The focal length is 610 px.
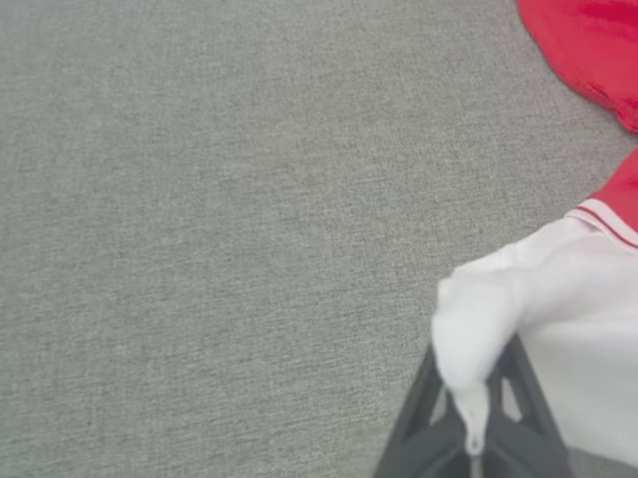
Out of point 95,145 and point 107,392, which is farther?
point 95,145

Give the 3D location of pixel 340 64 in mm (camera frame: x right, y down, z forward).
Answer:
(11, -84, 315)

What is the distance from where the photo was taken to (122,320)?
9.96 inches

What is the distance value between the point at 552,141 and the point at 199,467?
0.627 feet

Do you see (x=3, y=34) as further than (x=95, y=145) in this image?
Yes

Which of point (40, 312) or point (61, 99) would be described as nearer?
point (40, 312)

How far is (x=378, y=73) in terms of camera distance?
30.7 cm

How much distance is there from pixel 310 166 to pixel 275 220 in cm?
3.0

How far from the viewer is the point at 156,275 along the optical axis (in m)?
0.261

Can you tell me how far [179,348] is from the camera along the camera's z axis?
9.50 inches

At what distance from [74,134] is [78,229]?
55 mm

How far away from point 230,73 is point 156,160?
60mm

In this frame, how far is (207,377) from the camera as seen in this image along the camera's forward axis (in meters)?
0.233

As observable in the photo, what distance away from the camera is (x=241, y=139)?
0.966 ft

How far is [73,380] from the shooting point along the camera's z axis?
0.801ft

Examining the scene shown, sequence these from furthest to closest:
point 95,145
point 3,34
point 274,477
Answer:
point 3,34 > point 95,145 > point 274,477

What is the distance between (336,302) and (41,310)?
0.360ft

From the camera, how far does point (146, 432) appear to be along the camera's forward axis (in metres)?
0.227

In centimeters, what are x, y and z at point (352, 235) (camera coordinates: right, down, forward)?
(1.4, -0.1, 25.3)

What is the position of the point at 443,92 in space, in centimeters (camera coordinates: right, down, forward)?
(5.8, -6.9, 29.1)

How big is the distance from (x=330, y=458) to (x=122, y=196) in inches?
5.70

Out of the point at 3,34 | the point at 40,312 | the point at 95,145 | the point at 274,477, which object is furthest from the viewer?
the point at 3,34

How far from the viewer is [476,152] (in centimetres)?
26.6
